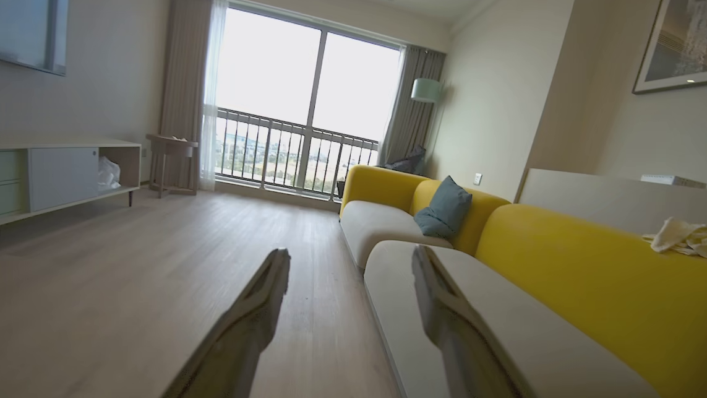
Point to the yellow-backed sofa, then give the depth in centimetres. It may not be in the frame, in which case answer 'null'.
<572, 262>, 106 cm
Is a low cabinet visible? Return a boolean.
True
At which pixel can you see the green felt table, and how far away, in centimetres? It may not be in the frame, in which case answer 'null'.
null
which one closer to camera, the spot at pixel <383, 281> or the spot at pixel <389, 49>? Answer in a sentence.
The closer one is the spot at pixel <383, 281>.
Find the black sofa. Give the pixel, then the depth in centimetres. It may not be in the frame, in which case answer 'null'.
null
